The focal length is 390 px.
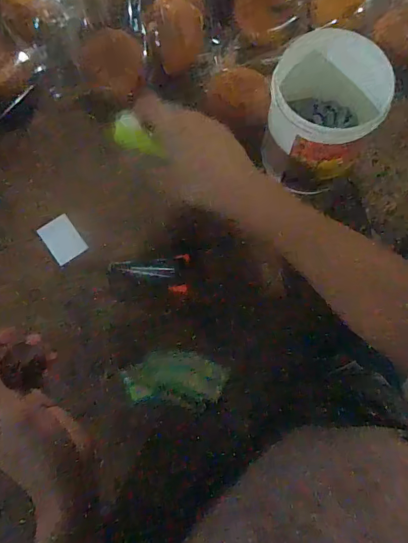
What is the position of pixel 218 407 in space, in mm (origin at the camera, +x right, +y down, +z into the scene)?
(15, 143, 414)

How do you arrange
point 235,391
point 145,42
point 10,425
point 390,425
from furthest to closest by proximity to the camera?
point 145,42
point 235,391
point 390,425
point 10,425

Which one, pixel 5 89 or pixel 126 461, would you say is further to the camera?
pixel 5 89

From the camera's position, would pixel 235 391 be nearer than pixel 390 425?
No

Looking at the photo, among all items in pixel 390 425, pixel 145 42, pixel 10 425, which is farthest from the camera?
pixel 145 42

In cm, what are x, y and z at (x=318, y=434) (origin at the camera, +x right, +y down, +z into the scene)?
(11.7, 16.6, 39.8)

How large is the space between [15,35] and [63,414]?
1.433 ft

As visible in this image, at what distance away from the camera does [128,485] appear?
370 mm

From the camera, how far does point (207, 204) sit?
1.410 ft

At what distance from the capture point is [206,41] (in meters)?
0.48

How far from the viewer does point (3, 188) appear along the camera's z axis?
1.456ft

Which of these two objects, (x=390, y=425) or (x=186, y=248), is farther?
(x=186, y=248)

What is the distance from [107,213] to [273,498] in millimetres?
356

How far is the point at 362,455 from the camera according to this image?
37.6cm

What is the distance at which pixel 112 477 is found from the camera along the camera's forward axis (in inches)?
14.48

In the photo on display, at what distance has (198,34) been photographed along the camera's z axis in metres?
0.48

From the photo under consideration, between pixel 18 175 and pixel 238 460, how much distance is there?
0.40 metres

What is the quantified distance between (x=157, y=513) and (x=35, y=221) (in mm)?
332

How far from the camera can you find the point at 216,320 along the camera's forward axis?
0.43 m

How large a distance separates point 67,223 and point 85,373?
17.7 centimetres

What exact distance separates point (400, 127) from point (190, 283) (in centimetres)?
31.6

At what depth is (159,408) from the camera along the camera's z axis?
0.41 metres

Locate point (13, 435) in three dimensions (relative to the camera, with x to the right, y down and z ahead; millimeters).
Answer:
(-154, 133, 318)
